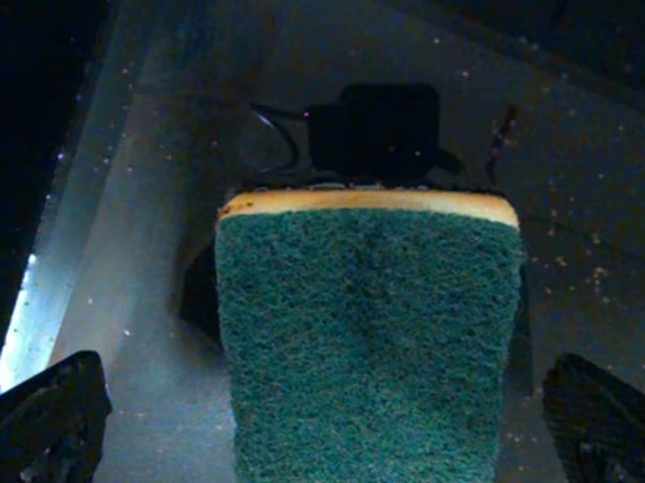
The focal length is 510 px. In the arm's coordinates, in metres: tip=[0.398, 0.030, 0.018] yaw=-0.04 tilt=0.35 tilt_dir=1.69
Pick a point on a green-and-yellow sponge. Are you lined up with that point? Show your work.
Green-and-yellow sponge: pixel (366, 326)
Going straight down, the gripper lands at: (320, 382)
Offset right in the picture ≈ 0.009 m
Offset up in the picture ≈ 0.011 m
Picture right, in the arm's axes = (cos(yaw), sin(yaw)) = (cos(-0.04), sin(-0.04)) = (0.999, -0.040)
Picture up, in the arm's axes = (-sin(yaw), cos(yaw)) = (0.040, 0.999)
Move = offset right * picture right + offset up * picture up = 0.009 * (0.999, -0.040) + 0.011 * (0.040, 0.999) = (0.009, 0.011) m
Goal = tip + move = (0.398, 0.030) + (0.009, 0.011) = (0.407, 0.041) m
Length of the move = sqrt(0.009^2 + 0.011^2) = 0.014 m
Lined up (within 0.02 m)? 0.014 < 0.02, so yes
